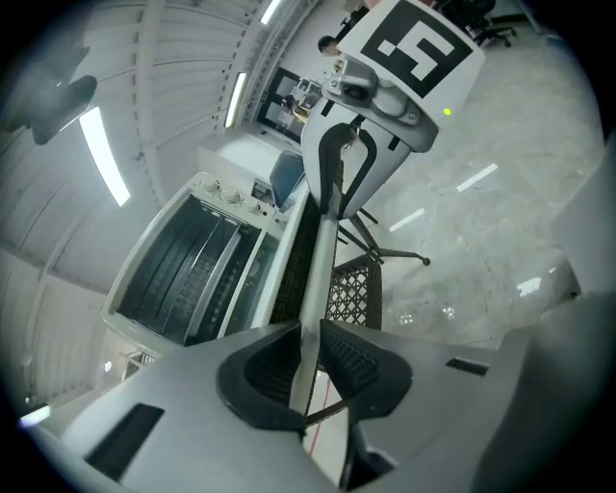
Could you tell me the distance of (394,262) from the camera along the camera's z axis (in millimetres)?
789

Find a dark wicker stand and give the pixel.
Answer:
(351, 289)

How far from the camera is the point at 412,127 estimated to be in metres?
0.09

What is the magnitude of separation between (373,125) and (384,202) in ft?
3.59

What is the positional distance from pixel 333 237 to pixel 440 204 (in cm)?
87.6

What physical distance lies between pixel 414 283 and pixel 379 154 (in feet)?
2.46

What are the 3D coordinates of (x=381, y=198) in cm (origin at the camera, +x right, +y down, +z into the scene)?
(58.3, -39.1, 106.9)

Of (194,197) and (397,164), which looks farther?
(194,197)

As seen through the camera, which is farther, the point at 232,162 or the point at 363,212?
the point at 232,162

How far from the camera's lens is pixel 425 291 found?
56.8cm

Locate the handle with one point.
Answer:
(324,260)

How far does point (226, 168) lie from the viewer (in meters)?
2.77

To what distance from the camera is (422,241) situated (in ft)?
2.20

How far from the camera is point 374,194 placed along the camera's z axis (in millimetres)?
1165

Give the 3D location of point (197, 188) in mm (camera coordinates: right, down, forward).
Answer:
(-288, -154, 308)

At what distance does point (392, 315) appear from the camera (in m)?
0.67

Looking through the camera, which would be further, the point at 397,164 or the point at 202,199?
the point at 202,199

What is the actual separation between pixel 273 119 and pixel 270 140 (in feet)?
2.94

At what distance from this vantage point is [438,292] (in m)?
0.52
